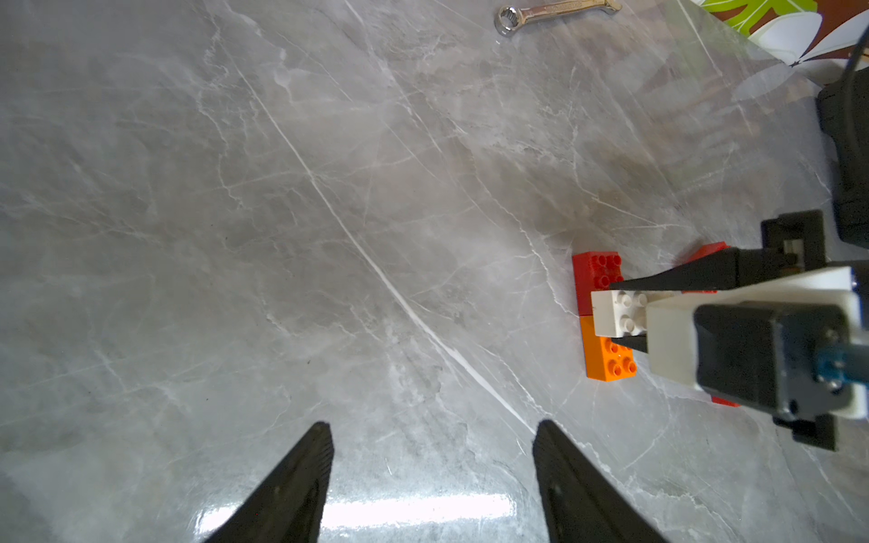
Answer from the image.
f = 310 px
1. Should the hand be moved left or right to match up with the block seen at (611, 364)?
right
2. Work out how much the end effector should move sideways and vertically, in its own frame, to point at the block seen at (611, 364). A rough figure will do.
right by 14 centimeters and down by 8 centimeters
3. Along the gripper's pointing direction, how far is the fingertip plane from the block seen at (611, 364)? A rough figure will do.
about 12 centimeters
